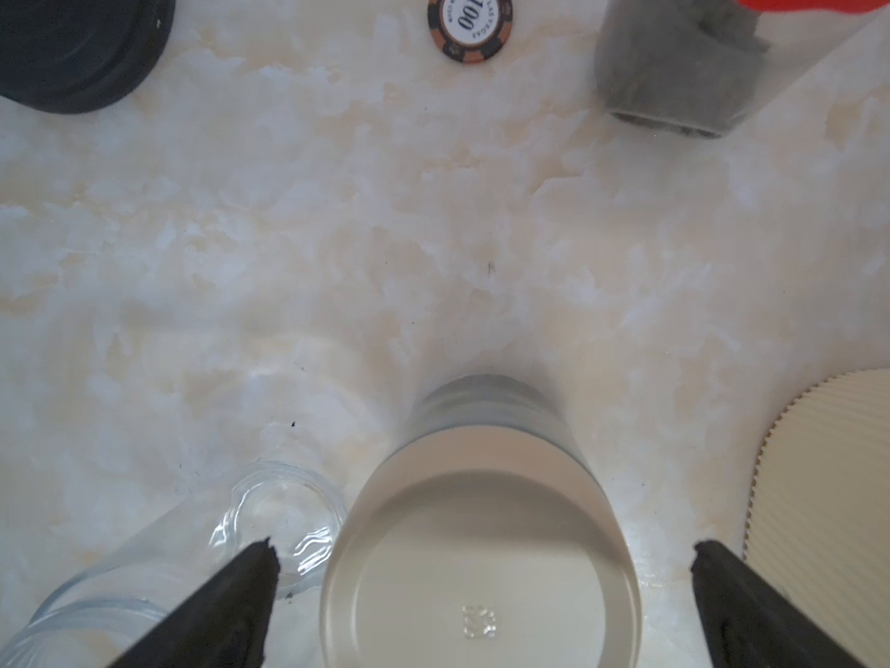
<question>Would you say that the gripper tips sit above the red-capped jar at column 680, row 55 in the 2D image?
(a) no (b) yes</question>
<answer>(a)</answer>
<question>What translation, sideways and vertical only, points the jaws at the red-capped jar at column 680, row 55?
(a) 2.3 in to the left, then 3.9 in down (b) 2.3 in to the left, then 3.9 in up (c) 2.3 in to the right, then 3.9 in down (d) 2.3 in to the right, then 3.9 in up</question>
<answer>(d)</answer>
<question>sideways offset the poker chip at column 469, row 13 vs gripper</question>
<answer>0.3 in to the left</answer>
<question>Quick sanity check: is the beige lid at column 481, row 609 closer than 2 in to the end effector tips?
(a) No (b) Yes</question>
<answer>(b)</answer>
